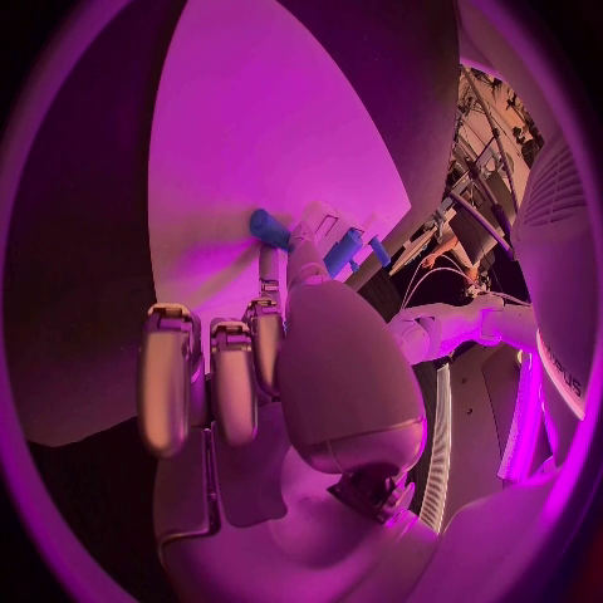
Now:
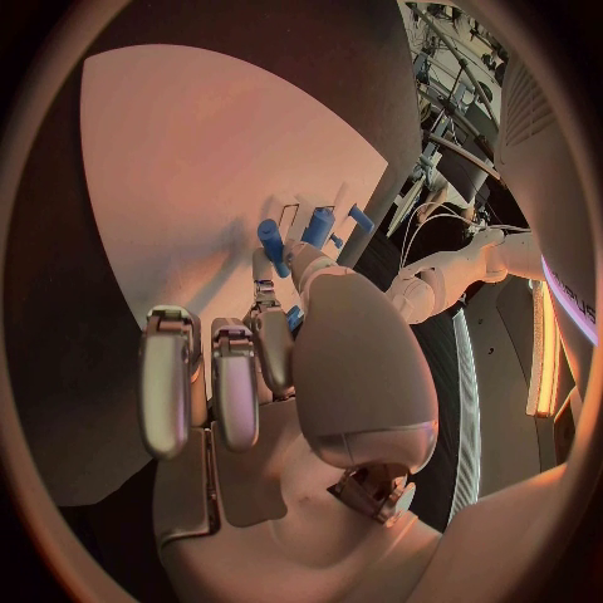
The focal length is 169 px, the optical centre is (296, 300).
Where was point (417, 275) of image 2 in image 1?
[417, 320]
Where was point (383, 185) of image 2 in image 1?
[401, 225]
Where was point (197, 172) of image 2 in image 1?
[264, 147]
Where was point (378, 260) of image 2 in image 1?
[376, 295]
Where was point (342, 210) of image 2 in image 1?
[366, 237]
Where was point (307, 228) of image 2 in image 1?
[337, 243]
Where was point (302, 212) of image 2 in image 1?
[337, 227]
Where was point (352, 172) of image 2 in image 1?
[382, 205]
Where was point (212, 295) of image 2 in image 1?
[233, 278]
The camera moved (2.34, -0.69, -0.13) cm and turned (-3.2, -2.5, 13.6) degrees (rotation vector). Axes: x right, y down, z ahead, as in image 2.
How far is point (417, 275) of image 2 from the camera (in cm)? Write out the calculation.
Match in image 1: (417, 320)
Lens distortion: too large to triangulate
Depth: about 33.0 cm
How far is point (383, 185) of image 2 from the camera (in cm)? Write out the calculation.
Match in image 1: (401, 225)
Lens distortion: too large to triangulate
Depth: about 32.7 cm
